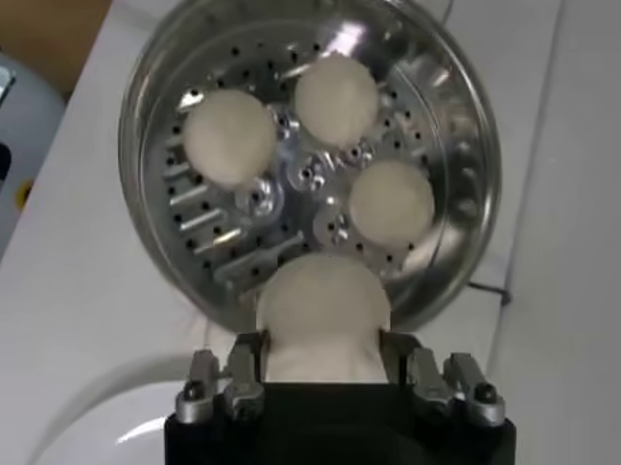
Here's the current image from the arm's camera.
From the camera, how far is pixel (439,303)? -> About 34.0 centimetres
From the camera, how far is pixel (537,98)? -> About 65.6 centimetres
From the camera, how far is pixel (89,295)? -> About 47.1 centimetres
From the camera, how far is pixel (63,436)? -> About 42.1 centimetres
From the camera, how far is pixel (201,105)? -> About 36.2 centimetres
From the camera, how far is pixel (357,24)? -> About 39.6 centimetres
